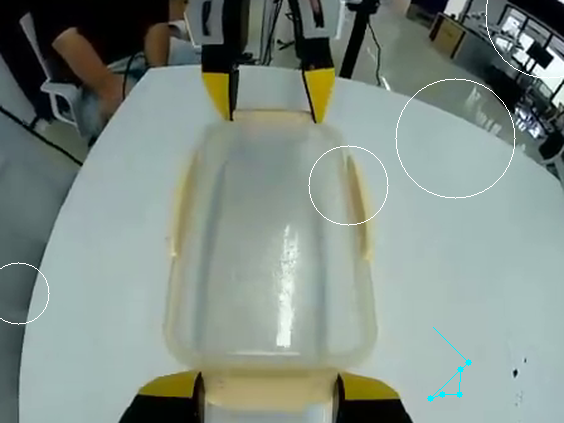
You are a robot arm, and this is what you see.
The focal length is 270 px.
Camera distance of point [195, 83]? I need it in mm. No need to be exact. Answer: 384 millimetres
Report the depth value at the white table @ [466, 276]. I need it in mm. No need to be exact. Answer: 260 millimetres
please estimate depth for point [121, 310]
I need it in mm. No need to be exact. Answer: 193 millimetres
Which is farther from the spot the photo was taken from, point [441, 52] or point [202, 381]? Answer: point [441, 52]
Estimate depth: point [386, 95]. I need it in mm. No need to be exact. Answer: 442 millimetres
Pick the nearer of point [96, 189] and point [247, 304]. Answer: point [247, 304]
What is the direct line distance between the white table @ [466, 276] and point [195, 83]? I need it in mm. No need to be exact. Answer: 478 millimetres
